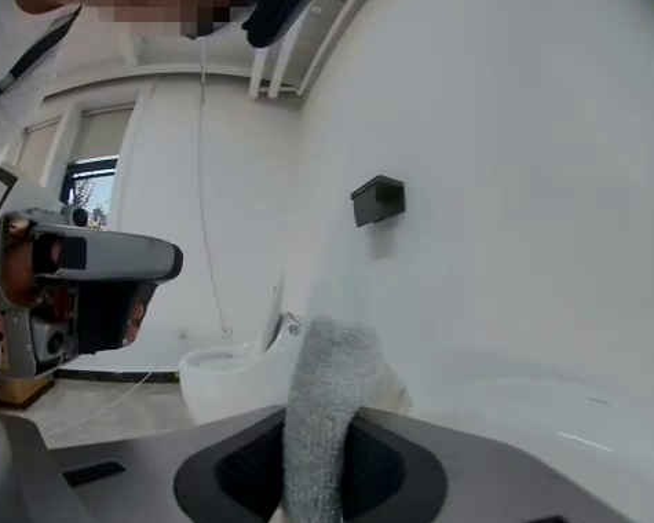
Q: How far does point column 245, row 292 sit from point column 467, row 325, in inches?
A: 63.7 inches.
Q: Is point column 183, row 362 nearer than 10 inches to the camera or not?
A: Nope.
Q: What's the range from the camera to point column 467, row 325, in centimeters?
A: 45.2 centimeters.
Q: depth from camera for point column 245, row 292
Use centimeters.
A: 167.7 centimeters.
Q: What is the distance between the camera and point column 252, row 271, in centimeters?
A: 172.9 centimeters.
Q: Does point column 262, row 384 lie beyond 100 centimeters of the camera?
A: Nope.
